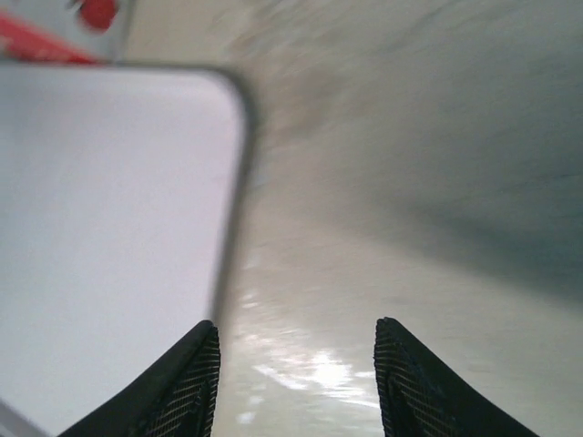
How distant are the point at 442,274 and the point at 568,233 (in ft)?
0.160

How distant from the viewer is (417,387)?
0.214 ft

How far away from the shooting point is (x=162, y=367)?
0.223 ft

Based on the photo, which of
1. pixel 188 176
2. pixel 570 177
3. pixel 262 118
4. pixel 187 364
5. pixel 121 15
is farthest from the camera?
pixel 121 15

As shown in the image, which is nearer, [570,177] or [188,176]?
[570,177]

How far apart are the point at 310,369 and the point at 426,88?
0.144 metres

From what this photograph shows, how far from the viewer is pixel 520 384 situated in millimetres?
141

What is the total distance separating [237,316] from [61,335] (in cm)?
15.4

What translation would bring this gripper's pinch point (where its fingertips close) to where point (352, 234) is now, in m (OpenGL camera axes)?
(0.028, 0.024, -0.075)

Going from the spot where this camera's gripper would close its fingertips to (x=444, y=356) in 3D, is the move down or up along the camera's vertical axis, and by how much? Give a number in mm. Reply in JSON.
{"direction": "down", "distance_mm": 28}

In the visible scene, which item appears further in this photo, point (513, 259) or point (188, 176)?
point (188, 176)

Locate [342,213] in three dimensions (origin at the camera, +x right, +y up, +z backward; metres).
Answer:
(0.024, 0.001, -0.173)

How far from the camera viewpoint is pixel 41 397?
264 mm

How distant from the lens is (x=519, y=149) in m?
0.143

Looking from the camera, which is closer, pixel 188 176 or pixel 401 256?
pixel 401 256

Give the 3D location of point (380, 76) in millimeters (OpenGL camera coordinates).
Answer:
(41, 65, -166)

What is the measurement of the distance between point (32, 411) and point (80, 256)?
0.130 meters

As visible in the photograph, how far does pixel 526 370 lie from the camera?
140mm

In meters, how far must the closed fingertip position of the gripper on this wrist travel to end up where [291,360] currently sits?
0.095

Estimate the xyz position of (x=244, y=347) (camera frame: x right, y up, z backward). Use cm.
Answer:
(-2.5, -7.1, -19.3)

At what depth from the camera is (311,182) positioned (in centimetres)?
17.9

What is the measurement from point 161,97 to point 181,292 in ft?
0.396

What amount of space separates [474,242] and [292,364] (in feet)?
0.343

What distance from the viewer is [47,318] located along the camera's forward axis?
0.264 metres

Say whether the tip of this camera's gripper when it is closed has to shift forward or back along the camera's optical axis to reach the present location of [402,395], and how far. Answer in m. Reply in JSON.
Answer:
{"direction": "back", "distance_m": 0.019}

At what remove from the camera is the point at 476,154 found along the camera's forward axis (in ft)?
0.489

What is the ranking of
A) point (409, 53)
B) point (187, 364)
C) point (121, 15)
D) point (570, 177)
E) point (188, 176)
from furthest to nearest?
point (121, 15)
point (188, 176)
point (409, 53)
point (570, 177)
point (187, 364)
